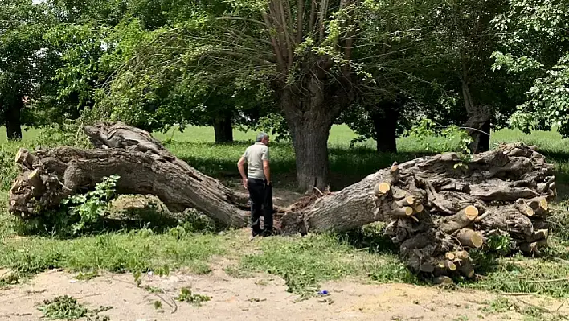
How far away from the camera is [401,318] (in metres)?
5.38

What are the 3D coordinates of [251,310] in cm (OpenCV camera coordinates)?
(-31, 142, 567)

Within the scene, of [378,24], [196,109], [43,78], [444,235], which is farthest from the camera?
[43,78]

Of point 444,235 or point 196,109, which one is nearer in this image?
point 444,235

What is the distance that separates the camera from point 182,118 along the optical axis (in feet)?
57.3

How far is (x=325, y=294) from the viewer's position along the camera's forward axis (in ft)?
19.9

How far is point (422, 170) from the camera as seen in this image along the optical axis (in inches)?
325

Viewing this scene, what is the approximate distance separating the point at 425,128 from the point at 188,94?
6542mm

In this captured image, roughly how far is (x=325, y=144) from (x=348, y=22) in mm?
2718

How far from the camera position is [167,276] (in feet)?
22.0

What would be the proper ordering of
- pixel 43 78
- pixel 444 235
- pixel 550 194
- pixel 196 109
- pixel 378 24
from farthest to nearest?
pixel 43 78
pixel 196 109
pixel 378 24
pixel 550 194
pixel 444 235

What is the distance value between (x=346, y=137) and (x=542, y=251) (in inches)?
904

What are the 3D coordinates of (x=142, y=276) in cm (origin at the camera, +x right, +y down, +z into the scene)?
(-160, 131, 672)

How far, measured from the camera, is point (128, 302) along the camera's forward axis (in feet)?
19.2

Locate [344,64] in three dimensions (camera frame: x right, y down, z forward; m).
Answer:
(1.17, -1.86, 11.59)

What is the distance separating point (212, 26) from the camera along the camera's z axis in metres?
11.9

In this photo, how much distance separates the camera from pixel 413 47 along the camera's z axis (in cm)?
1220

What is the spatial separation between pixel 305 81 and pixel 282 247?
524cm

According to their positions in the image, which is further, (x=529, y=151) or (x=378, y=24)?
(x=378, y=24)

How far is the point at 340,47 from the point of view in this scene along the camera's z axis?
11.8 metres

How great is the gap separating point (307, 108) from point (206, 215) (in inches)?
166

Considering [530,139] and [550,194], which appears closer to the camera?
[550,194]

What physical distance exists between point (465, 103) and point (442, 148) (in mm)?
5277
